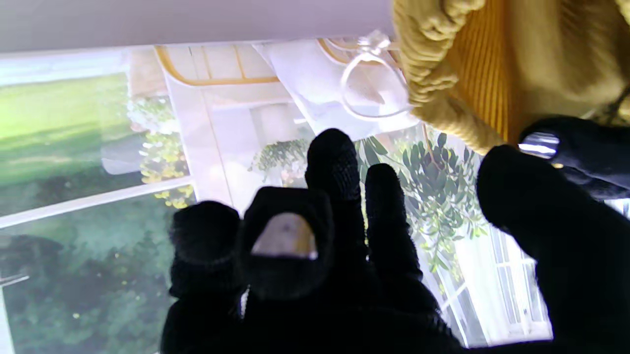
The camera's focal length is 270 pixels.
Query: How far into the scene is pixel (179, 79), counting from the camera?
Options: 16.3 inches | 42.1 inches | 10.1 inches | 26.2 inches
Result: 16.3 inches
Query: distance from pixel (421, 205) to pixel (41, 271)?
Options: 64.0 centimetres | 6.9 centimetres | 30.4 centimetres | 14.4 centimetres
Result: 64.0 centimetres
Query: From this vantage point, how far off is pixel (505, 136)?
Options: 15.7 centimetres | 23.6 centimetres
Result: 15.7 centimetres
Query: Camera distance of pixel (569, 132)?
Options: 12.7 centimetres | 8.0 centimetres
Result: 12.7 centimetres
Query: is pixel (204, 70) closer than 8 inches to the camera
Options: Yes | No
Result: No
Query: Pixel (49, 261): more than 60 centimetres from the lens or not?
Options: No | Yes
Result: No
